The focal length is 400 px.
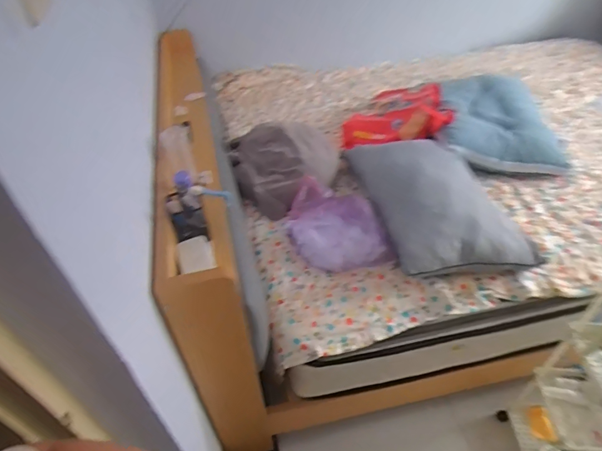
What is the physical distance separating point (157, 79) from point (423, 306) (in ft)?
3.542

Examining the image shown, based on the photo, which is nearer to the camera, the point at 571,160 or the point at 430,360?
the point at 430,360

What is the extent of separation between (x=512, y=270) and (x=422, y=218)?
11.39 inches

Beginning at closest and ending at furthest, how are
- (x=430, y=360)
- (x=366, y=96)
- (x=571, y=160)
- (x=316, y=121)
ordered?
(x=430, y=360), (x=571, y=160), (x=316, y=121), (x=366, y=96)

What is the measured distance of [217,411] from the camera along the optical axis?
105.1cm

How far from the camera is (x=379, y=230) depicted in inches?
45.25

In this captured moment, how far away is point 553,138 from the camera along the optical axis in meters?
1.457

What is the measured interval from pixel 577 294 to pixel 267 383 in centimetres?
85.4

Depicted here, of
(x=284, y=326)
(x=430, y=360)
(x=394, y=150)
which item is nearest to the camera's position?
(x=284, y=326)

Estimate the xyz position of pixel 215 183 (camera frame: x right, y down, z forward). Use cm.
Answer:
(-23.5, -11.7, 109.0)

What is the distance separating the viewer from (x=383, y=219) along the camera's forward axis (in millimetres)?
1146

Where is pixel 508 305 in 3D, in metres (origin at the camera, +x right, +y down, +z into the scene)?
(0.535, 0.208, 1.085)

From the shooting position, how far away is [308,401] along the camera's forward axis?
3.874 feet

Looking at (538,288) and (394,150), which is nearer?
(538,288)

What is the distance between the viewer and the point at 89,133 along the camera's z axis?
2.280 feet

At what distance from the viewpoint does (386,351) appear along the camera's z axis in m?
1.058

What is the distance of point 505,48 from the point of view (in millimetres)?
2244

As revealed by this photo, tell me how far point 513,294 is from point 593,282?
0.216 metres

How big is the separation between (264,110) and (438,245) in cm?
108.1

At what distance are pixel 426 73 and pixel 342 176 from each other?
995mm

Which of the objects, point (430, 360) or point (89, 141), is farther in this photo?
point (430, 360)

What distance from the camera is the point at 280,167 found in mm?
1300

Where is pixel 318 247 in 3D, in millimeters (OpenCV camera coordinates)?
(49, 63, 1158)
